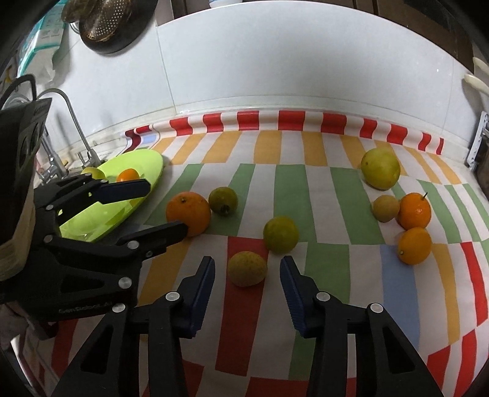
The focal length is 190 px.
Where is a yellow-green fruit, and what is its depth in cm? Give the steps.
Pixel: (247, 267)
Endpoints: (227, 269), (267, 269)
Span in pixels = 267 - 227 = 40 px
Actual span ≈ 2.8 cm
Distance = focal length * actual span / span in pixels = 190 * 2.8 / 40 = 13.3 cm
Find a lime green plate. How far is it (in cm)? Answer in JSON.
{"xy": [97, 219], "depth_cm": 19.5}
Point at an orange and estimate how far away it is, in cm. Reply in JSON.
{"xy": [189, 208], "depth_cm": 15.2}
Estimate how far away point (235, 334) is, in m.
0.107
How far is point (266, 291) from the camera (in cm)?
12.8
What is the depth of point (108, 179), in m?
0.262
